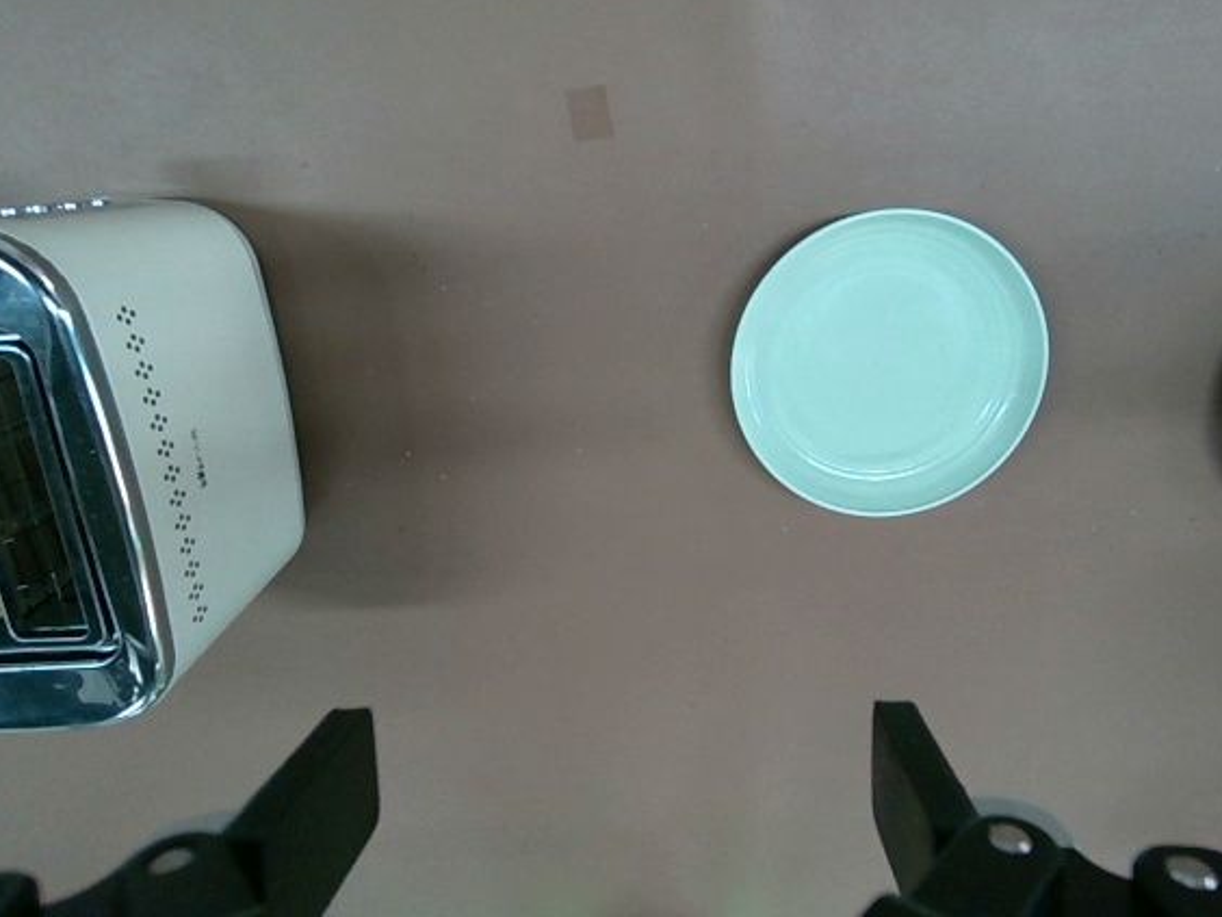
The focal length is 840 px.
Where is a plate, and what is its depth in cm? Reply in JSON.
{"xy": [889, 343], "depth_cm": 53.7}
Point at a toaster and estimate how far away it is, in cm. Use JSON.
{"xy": [144, 510], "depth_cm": 39.1}
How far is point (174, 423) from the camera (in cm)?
41.4
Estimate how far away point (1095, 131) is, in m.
0.504
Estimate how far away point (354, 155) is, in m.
0.508
